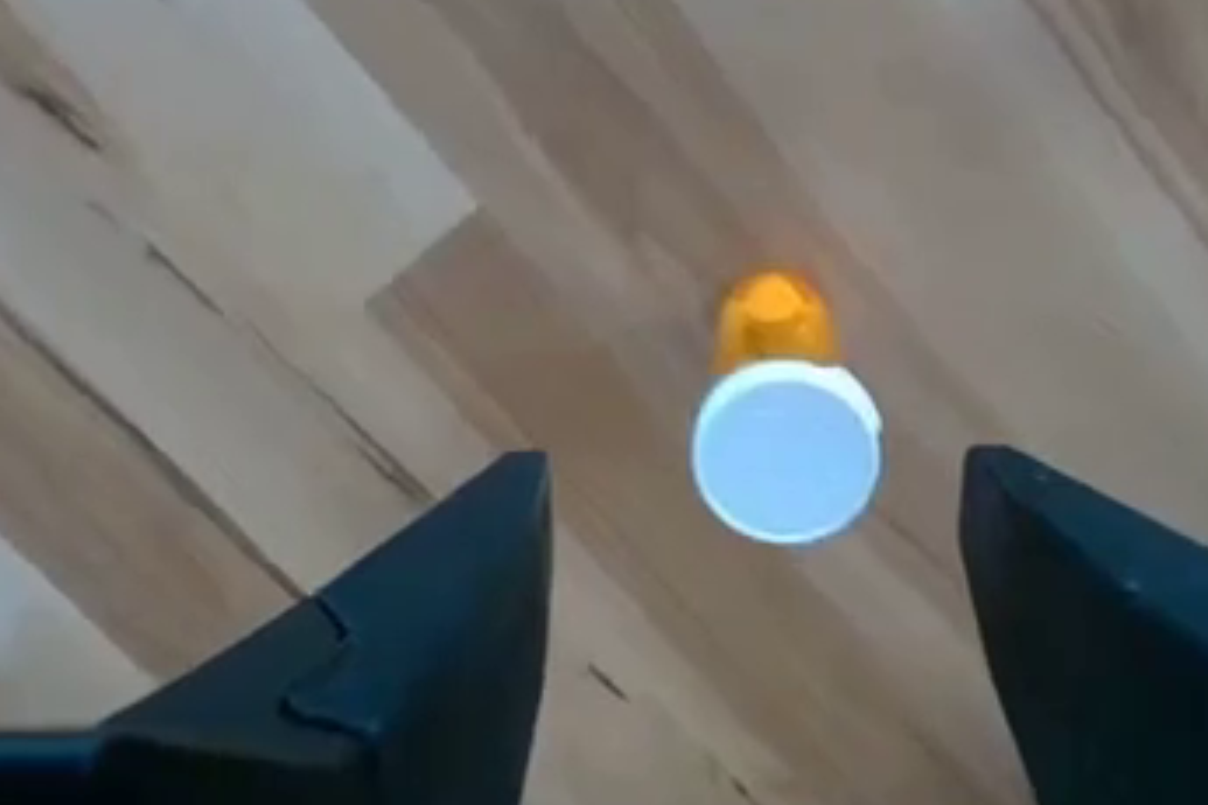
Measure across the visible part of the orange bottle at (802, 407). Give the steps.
Actual size ≈ 2.5 cm
Opposite edges: (698, 407), (877, 407)
Apparent size = 877 - 698 = 179 px
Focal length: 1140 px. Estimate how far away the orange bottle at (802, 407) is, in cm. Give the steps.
Distance from the camera = focal length · actual size / apparent size = 1140 · 2.5 / 179 = 15.9 cm
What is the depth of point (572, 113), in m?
0.21
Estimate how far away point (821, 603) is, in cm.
23.2
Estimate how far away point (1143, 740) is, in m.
0.07
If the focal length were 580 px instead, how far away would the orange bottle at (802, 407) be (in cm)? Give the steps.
Distance from the camera = focal length · actual size / apparent size = 580 · 2.5 / 179 = 8.1 cm
